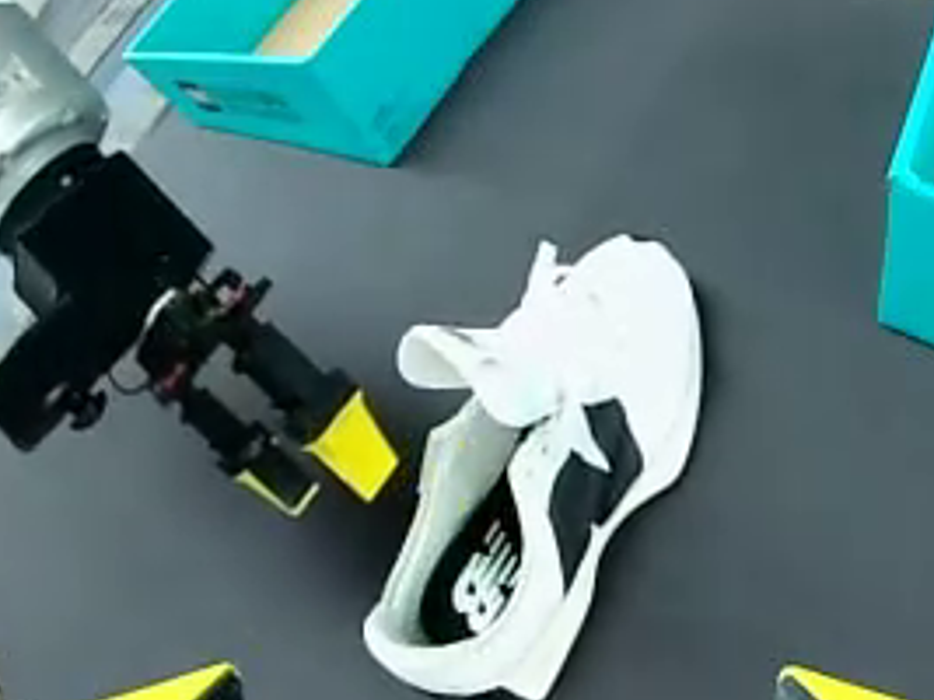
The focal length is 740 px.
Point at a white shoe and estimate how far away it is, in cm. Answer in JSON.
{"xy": [578, 425], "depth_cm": 38.6}
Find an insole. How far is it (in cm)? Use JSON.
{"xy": [477, 575], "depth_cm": 40.8}
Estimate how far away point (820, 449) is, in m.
0.400
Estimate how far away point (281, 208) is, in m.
0.663
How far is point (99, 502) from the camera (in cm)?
62.7
